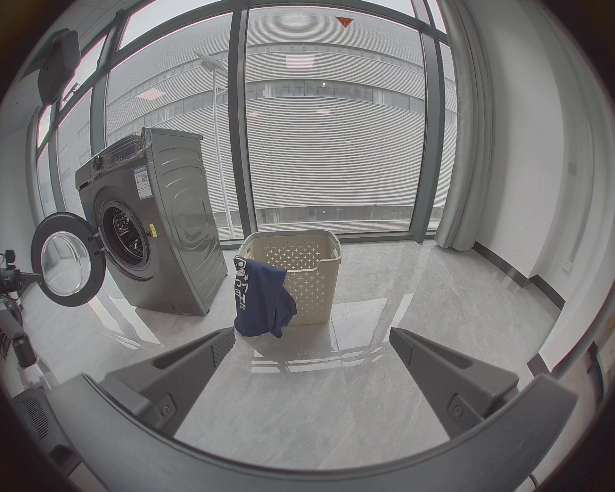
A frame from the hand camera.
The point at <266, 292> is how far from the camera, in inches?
21
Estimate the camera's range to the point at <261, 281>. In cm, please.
52
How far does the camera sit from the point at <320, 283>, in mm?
583
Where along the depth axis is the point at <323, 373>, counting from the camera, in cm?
51
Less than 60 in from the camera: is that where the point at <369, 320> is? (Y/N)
Y
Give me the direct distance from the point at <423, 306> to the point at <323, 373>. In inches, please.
25
